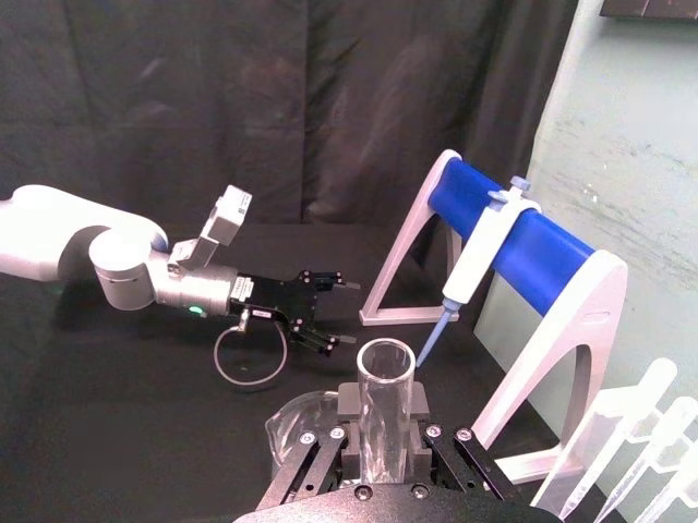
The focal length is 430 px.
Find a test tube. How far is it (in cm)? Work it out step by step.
Position in the image: (384, 360)
Edges: (361, 410), (410, 410)
Size in pixels = 410 - 361 = 49 px
Physical size ~ 1.6 cm
Depth = focal length * physical size / size in pixels = 430 * 1.6 / 49 = 14.0 cm
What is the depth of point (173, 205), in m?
0.862
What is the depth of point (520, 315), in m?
0.991
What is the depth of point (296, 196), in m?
0.908
